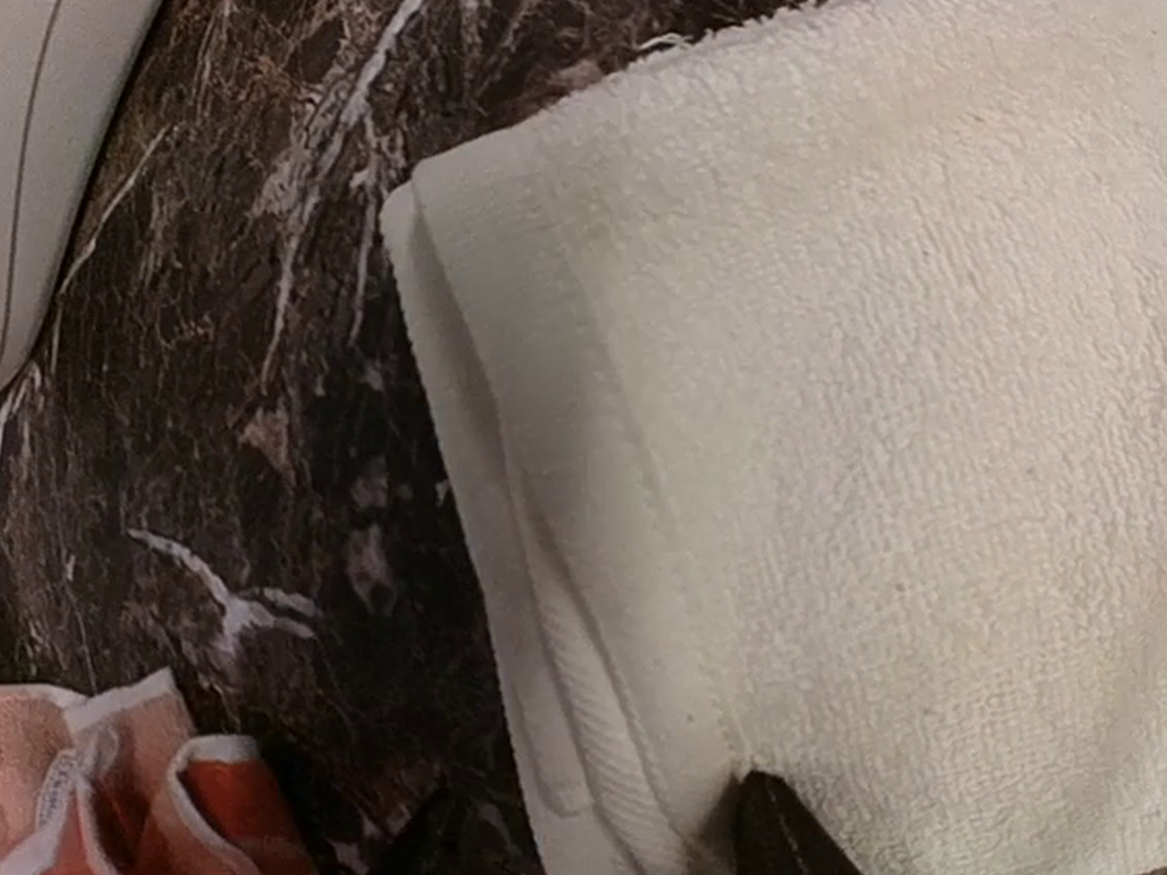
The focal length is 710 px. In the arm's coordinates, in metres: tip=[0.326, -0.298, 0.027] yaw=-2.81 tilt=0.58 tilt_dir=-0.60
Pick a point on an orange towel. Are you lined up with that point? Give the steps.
Orange towel: at (108, 822)
Where the gripper would land: (625, 797)
Offset right in the picture ≈ -0.098 m
Offset up in the picture ≈ -0.019 m
Picture right, in the arm's axes = (cos(yaw), sin(yaw)) = (cos(-2.81), sin(-2.81)) = (-0.946, -0.326)
Picture up, in the arm's axes = (-sin(yaw), cos(yaw)) = (0.326, -0.946)
Move = offset right × picture right + offset up × picture up = -0.098 × (-0.946, -0.326) + (-0.019) × (0.326, -0.946) = (0.087, 0.050) m
Target = tip + move = (0.326, -0.298) + (0.087, 0.050) = (0.413, -0.248) m
Distance to move = √(0.087² + 0.050²) = 0.100 m
Lined up (within 0.02 m)? 0.100 ≥ 0.02, so no
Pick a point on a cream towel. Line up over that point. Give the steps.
Cream towel: at (842, 339)
Where the gripper would land: (625, 797)
Offset right in the picture ≈ 0.031 m
Offset up in the picture ≈ 0.066 m
Picture right, in the arm's axes = (cos(yaw), sin(yaw)) = (cos(-2.81), sin(-2.81)) = (-0.946, -0.326)
Picture up, in the arm's axes = (-sin(yaw), cos(yaw)) = (0.326, -0.946)
Move = offset right × picture right + offset up × picture up = 0.031 × (-0.946, -0.326) + 0.066 × (0.326, -0.946) = (-0.008, -0.073) m
Target = tip + move = (0.326, -0.298) + (-0.008, -0.073) = (0.318, -0.371) m
Distance to move = √((-0.008)² + (-0.073)²) = 0.073 m
Already lined up (within 0.02 m)? 0.073 ≥ 0.02, so no
